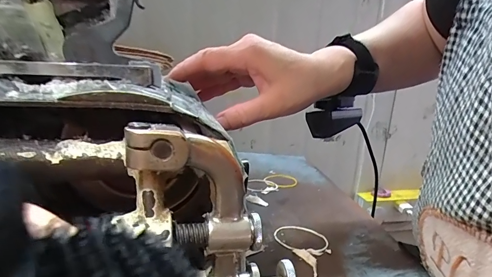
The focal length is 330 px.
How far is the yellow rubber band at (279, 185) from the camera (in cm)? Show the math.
Edges: (263, 178), (296, 185)
Real span ≈ 5.3 cm
Span in the image = √((296 - 263)² + (185 - 178)²) = 34 px
Depth = focal length × real span / span in the image = 330 × 5.3 / 34 = 51.4 cm
